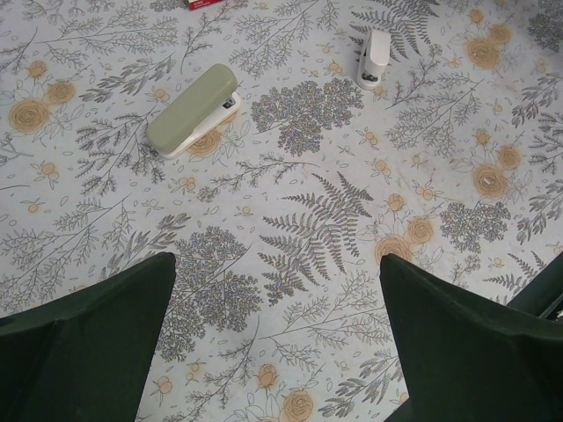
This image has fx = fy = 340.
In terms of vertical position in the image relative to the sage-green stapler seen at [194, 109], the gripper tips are further down.
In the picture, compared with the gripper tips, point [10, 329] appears lower.
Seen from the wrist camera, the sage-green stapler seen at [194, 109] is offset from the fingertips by 8.0 centimetres to the left.
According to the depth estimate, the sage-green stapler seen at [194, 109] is 32.6 centimetres from the camera.
